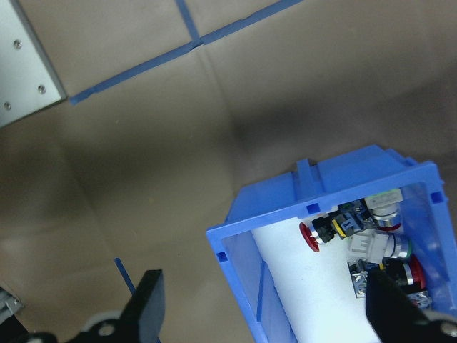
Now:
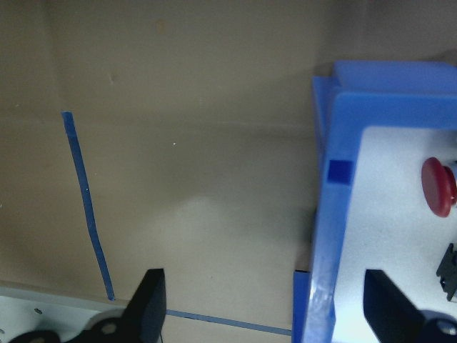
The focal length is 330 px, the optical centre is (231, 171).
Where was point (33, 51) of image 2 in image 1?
[91, 231]
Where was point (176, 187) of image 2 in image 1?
[189, 281]
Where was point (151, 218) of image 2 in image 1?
[182, 306]
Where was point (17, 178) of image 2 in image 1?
[97, 307]
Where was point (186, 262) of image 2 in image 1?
[213, 330]
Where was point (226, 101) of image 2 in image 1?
[197, 223]
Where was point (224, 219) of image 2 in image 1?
[224, 291]
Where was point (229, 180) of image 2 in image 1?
[217, 266]
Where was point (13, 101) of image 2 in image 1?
[86, 261]
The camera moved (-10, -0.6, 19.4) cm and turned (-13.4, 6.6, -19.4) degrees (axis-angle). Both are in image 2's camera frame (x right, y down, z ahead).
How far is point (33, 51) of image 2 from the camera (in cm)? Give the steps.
Match in image 1: (91, 231)
Lens distortion: small
With the camera's turn undone = (91, 231) rotated by (13.4, -6.6, 19.4) degrees = (44, 96)
Parallax in y = 96 − 51 = 45 px
Pixels from centre = 96 − 171 = -75 px
Depth = (focal length × move down − pixels from centre × move ahead) / parallax = (330 × (-0.6) − (-75) × 19.4) / 45 = (-198 − (-1455)) / 45 = 1257 / 45 = 27.9 cm
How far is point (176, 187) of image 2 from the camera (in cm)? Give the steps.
Match in image 1: (189, 281)
Lens distortion: small
With the camera's turn undone = (189, 281) rotated by (13.4, -6.6, 19.4) degrees = (132, 177)
Parallax in x = 132 − 176 = -44 px
Pixels from centre = 132 − 231 = -99 px
Depth = (focal length × move right − pixels from centre × move ahead) / parallax = (330 × (-10) − (-99) × 19.4) / (-44) = (-3300 − (-1920.6)) / (-44) = -1379.4 / (-44) = 31.4 cm
